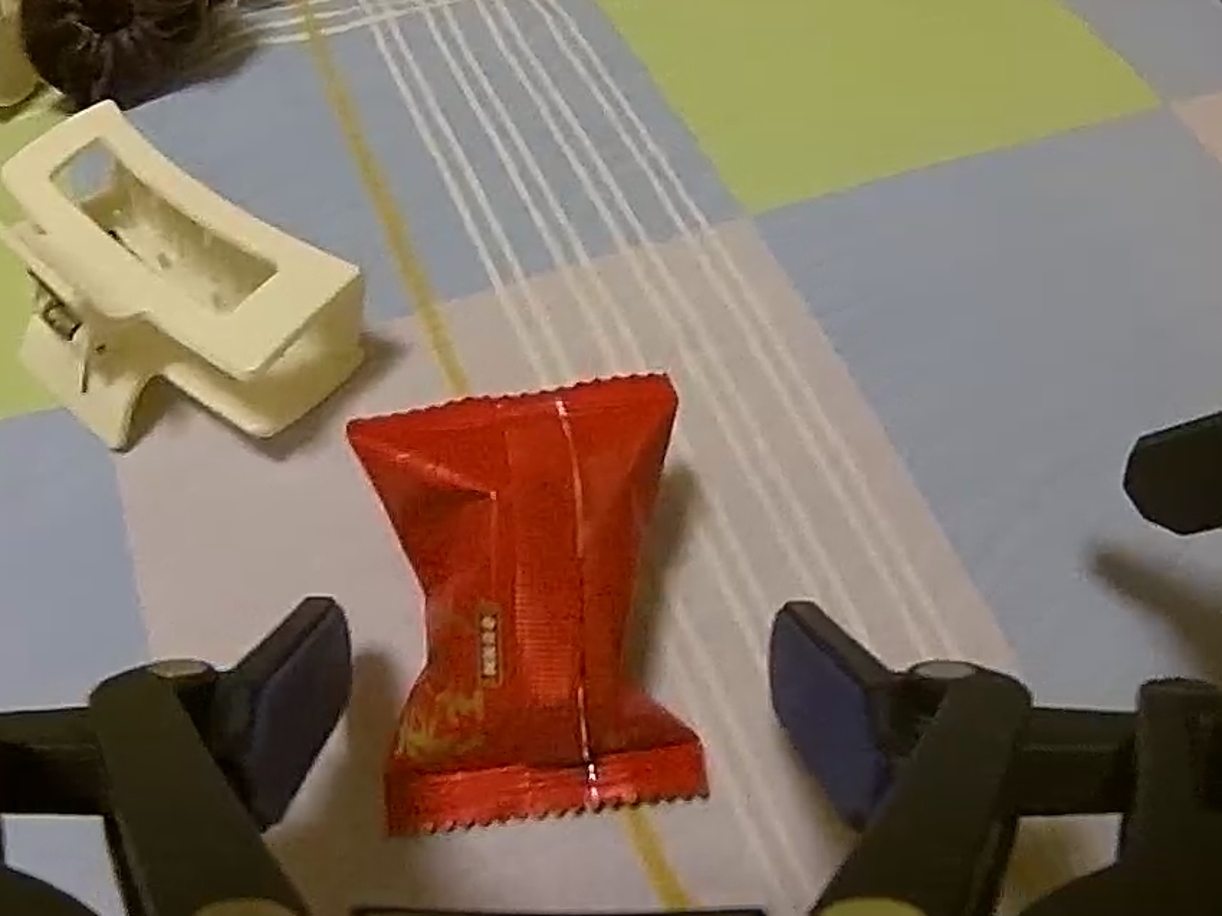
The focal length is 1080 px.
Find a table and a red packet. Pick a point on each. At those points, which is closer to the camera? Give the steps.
Table: pixel (871, 62), depth ~ 27.6 cm
Red packet: pixel (534, 580), depth ~ 15.3 cm
Depths: 15.3 < 27.6
Closer to the camera: red packet
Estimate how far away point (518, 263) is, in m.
0.230
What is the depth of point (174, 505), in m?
0.193
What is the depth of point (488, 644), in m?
0.154
